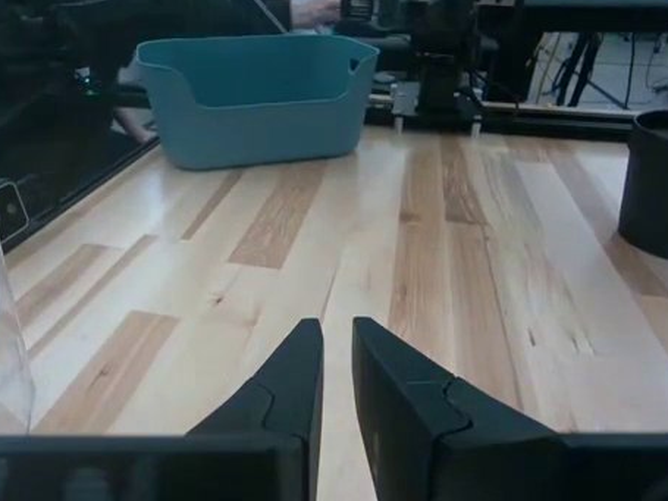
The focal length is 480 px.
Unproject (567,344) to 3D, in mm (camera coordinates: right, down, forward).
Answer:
(152, 62, 325)

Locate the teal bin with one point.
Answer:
(254,96)

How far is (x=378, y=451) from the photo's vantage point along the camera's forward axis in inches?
3.42

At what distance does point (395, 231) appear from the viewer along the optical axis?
44.4 centimetres

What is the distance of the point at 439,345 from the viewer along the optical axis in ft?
1.036

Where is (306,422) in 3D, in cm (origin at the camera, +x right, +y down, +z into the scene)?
(-0.4, 2.2, 6.1)

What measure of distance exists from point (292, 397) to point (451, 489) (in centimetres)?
2.3

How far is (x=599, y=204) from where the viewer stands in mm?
512

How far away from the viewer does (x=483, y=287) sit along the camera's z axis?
37.6cm

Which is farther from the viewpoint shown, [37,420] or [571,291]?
[571,291]

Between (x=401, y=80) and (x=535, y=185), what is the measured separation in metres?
0.400

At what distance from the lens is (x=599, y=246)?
43.8 centimetres

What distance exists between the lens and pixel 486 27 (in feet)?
1.717

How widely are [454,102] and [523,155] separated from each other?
128 millimetres

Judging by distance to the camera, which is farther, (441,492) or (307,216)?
(307,216)

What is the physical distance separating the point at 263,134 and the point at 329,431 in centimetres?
37.0

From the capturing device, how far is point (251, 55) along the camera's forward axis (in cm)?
64.2

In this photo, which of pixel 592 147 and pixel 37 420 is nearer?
pixel 37 420
